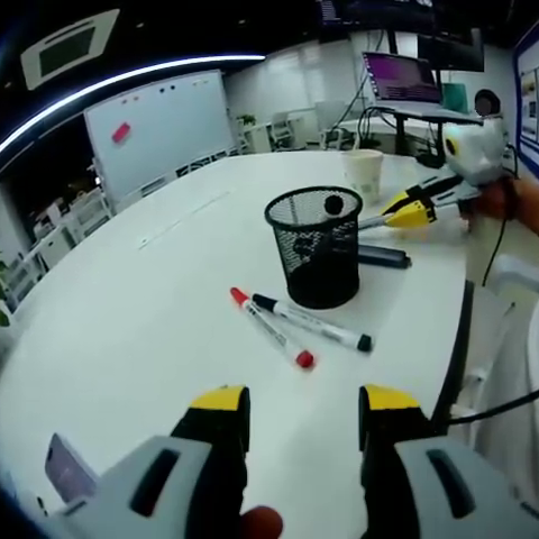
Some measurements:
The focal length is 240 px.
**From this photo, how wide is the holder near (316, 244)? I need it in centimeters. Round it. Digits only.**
7

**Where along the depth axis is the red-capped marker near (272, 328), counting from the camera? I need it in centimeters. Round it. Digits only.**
21

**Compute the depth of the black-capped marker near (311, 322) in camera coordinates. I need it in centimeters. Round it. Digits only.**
22

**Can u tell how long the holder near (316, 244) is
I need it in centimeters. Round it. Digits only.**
13

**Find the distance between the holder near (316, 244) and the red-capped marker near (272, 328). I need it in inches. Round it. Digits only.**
3

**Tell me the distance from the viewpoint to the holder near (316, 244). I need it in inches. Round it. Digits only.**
7

